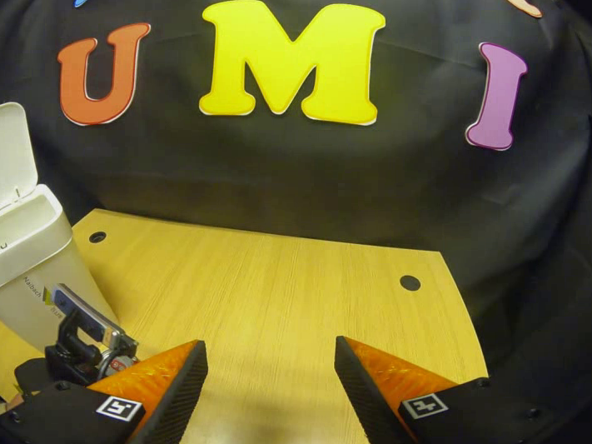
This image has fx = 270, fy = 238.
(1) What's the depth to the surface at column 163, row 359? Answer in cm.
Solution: roughly 11.0 centimeters
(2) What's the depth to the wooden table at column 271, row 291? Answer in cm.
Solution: roughly 52.5 centimeters
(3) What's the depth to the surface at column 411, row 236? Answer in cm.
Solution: roughly 65.6 centimeters
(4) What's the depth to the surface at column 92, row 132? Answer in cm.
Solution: roughly 50.7 centimeters
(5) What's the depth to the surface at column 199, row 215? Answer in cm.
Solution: roughly 66.4 centimeters
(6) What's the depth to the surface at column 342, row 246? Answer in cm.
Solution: roughly 67.9 centimeters
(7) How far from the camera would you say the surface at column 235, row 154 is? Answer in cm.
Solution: roughly 54.6 centimeters
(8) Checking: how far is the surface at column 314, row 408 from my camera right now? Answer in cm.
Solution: roughly 31.0 centimeters
